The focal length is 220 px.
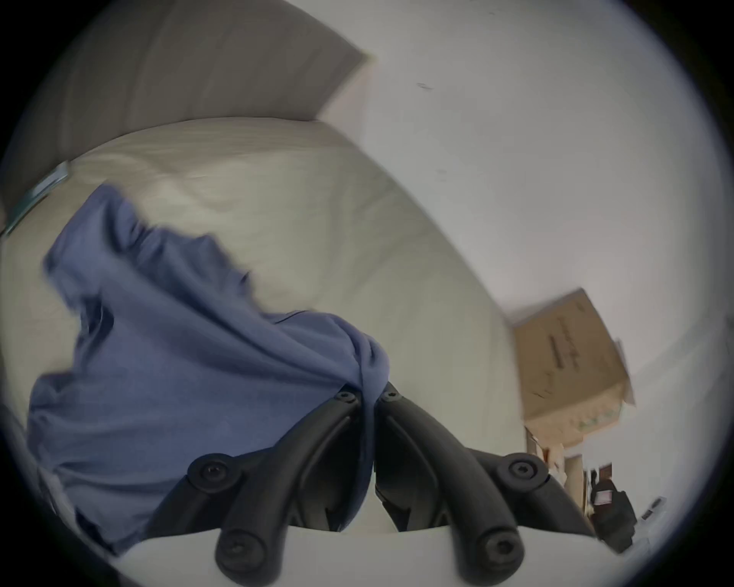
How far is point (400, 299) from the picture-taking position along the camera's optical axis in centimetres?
44.7

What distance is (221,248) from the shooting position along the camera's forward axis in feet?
0.763

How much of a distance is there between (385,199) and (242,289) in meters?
0.575

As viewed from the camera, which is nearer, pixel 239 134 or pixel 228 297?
pixel 228 297

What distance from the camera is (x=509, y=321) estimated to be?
1059mm

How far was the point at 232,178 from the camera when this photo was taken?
29.4 cm

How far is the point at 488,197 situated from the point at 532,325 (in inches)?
29.04

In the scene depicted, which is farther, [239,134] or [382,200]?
[382,200]

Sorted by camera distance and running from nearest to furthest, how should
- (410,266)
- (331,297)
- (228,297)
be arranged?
(228,297) → (331,297) → (410,266)

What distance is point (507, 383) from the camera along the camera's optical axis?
70.8 cm

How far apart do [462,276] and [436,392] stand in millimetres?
594

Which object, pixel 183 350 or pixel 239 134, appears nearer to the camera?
pixel 183 350

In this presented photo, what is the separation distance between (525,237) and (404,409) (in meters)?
1.041

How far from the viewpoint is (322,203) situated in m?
0.424

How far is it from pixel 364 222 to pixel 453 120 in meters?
0.633

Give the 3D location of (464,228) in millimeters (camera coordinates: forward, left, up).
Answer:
(880, -431, 292)

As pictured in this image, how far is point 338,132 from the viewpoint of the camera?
782 millimetres

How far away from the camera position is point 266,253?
0.921 ft

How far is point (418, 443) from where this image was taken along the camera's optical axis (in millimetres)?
61

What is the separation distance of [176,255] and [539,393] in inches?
46.12

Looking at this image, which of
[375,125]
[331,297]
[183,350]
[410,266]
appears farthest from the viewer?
[375,125]

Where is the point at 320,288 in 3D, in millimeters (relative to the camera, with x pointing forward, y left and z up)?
(318, 70, 8)

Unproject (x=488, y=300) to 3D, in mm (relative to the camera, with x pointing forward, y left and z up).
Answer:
(989, -610, -31)
